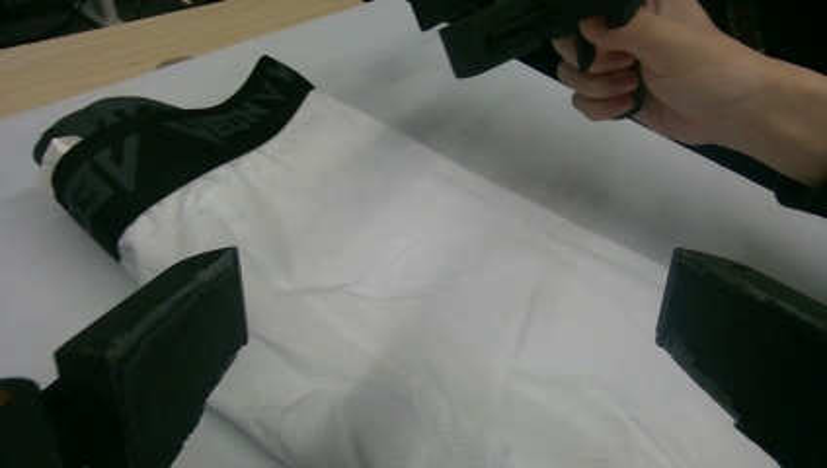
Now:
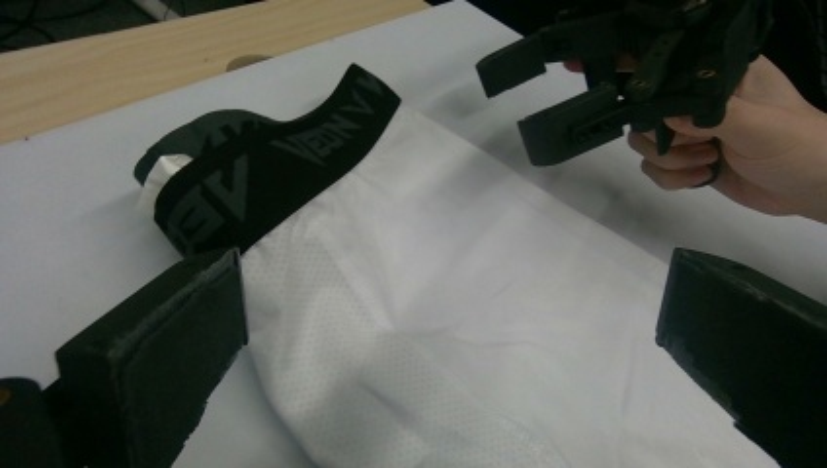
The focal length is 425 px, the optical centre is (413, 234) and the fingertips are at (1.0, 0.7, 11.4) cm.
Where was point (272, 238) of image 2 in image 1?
[161, 206]
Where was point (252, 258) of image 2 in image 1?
[142, 224]
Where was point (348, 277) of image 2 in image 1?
[243, 241]
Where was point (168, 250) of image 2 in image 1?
[76, 230]
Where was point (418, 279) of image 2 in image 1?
[319, 243]
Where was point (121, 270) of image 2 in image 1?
[31, 251]
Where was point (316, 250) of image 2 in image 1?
[211, 218]
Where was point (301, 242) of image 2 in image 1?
[194, 211]
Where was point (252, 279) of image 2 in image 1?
[142, 242]
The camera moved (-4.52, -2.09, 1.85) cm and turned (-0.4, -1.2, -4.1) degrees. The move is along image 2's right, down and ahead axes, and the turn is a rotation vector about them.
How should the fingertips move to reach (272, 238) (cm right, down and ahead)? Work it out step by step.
Same point in image 1: (161, 206)
Lens distortion: small
Without the rotation = (161, 206) rotated by (0.4, 1.2, 4.1) degrees = (175, 186)
Parallax in x = 175 - 272 = -97 px
Pixels from centre = 175 - 413 = -238 px
Depth = (focal length * move right - pixels from centre * move ahead) / parallax = (425 * (-4.52) - (-238) * 1.85) / (-97) = (-1921 - (-440.3)) / (-97) = -1480.7 / (-97) = 15.3 cm
Right of the camera = (x - centre x) * depth / focal length = (272 - 413) * 15.3 / 425 = -5.1 cm
Down from the camera = (y - centre y) * depth / focal length = (238 - 234) * 15.3 / 425 = 0.1 cm
Offset = (right, down, depth) - fingertips = (-5.1, 0.1, 15.3) - (1.0, 0.7, 11.4) = (-6.1, -0.6, 3.9) cm
Is that point where the fingertips would close? no
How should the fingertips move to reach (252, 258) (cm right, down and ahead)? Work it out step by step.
Same point in image 1: (142, 224)
Lens distortion: small
Without the rotation = (142, 224) rotated by (0.4, 1.2, 4.1) degrees = (156, 202)
Parallax in x = 156 - 252 = -96 px
Pixels from centre = 156 - 413 = -257 px
Depth = (focal length * move right - pixels from centre * move ahead) / parallax = (425 * (-4.52) - (-257) * 1.85) / (-96) = (-1921 - (-475.45)) / (-96) = -1445.55 / (-96) = 15.1 cm
Right of the camera = (x - centre x) * depth / focal length = (252 - 413) * 15.1 / 425 = -5.7 cm
Down from the camera = (y - centre y) * depth / focal length = (258 - 234) * 15.1 / 425 = 0.9 cm
Offset = (right, down, depth) - fingertips = (-5.7, 0.9, 15.1) - (1.0, 0.7, 11.4) = (-6.7, 0.2, 3.7) cm
Is that point where the fingertips would close? no
